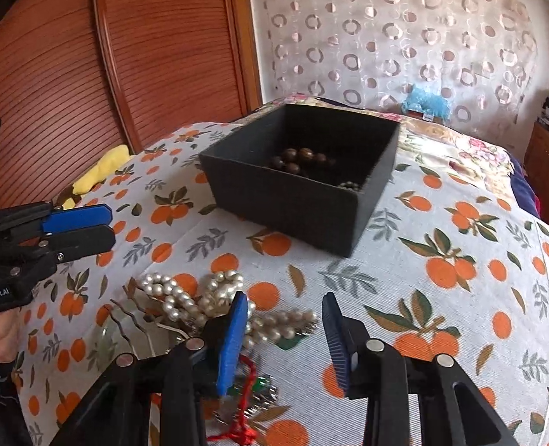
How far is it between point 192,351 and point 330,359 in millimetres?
78

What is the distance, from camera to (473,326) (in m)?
0.10

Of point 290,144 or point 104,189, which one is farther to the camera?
point 104,189

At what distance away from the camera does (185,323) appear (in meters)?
0.13

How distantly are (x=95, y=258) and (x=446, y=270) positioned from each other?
31.4cm

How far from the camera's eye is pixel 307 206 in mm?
145

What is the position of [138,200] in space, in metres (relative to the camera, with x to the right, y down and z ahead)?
(-0.164, -0.029, 0.254)

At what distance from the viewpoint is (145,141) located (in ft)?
2.75

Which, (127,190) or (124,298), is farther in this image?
(127,190)

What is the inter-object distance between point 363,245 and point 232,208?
4.31 inches

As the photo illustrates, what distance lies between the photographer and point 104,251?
12.2cm

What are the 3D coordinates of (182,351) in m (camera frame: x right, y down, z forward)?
(-0.032, 0.043, 0.069)

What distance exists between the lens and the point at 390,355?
0.215 feet

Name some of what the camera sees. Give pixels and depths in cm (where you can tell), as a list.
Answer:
- black open box [305,180]: 13.2 cm
- wooden sliding door [92,75]
- red cord [240,418]

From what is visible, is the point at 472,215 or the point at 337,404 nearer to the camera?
the point at 337,404

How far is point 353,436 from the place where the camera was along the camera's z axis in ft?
0.26

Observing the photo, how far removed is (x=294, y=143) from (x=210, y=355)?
234mm

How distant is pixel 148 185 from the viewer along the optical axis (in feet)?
0.91
